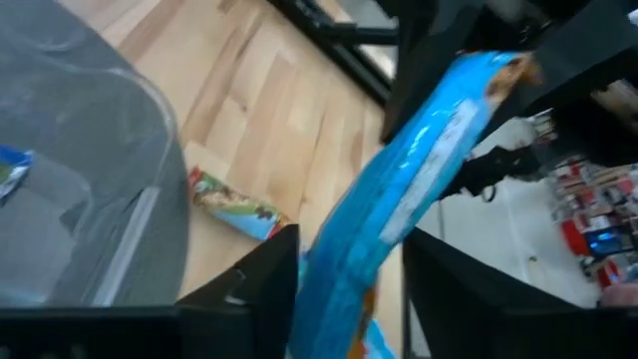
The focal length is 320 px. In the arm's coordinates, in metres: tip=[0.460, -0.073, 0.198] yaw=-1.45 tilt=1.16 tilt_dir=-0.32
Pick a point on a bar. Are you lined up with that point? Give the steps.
Bar: pixel (419, 160)
Spot straight below the gripper: (351, 238)
Gap right in the image ≈ -0.009 m (as if seen from straight overhead; perspective puts the point's pixel right of the landing spot)
Gap up in the image ≈ 0.009 m
Image right, in the arm's axes = (cos(yaw), sin(yaw)) = (cos(-1.45), sin(-1.45)) = (0.121, -0.993)
Image up, in the arm's axes = (-sin(yaw), cos(yaw)) = (0.993, 0.121)
Move = gap right × image right + gap up × image up = -0.009 × (0.121, -0.993) + 0.009 × (0.993, 0.121) = (0.008, 0.010) m
Target = tip + move = (0.460, -0.073) + (0.008, 0.010) = (0.468, -0.063) m
Length of the move = √(0.008² + 0.010²) = 0.013 m
Lined up (within 0.02 m)? 0.013 < 0.02, so yes
